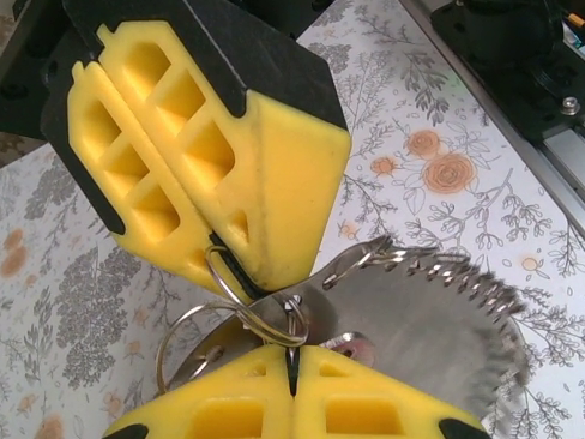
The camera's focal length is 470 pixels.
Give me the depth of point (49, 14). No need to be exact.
110 mm
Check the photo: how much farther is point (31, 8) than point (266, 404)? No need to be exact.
41 mm
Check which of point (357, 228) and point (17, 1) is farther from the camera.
Point (357, 228)
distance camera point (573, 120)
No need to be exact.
344 mm
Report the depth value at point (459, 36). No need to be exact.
437 mm
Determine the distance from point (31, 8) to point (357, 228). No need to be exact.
297 mm
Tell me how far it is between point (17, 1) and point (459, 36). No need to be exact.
410 mm
